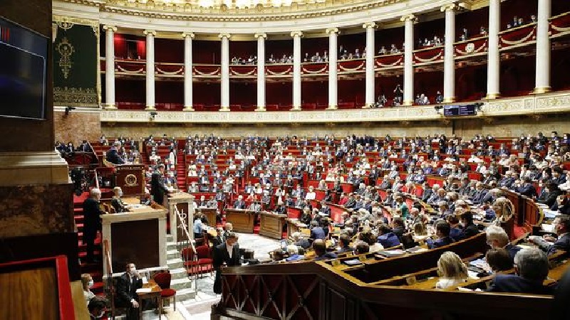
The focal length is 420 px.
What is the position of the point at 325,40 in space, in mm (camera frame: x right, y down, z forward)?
(3127, -9324, 32812)

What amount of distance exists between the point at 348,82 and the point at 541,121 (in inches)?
610

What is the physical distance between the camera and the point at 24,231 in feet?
10.6

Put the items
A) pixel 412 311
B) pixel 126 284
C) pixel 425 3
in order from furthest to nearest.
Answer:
pixel 425 3, pixel 126 284, pixel 412 311

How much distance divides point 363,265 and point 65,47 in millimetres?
24378

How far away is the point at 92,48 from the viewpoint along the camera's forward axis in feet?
80.9

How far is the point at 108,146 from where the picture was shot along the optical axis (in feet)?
72.3

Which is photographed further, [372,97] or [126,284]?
[372,97]

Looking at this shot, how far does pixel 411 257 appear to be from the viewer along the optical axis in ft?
15.9

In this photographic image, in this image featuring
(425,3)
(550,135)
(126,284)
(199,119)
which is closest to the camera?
(126,284)

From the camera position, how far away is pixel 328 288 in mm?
4176

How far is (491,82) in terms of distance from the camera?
21641 millimetres

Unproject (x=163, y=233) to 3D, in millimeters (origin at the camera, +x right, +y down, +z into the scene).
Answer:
(-3021, 1834, 10508)

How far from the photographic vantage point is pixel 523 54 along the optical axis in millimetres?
21672

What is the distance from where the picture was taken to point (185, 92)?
99.4 ft

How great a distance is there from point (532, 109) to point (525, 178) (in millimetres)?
9386

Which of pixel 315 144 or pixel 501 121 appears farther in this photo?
pixel 315 144

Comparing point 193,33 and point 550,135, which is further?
point 193,33

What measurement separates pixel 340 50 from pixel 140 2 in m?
14.4

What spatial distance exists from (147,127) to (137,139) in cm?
125

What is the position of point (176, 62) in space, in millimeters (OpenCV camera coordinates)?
(-8704, -7848, 33844)

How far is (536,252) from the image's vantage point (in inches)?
118

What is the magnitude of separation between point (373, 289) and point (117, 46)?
3228 centimetres
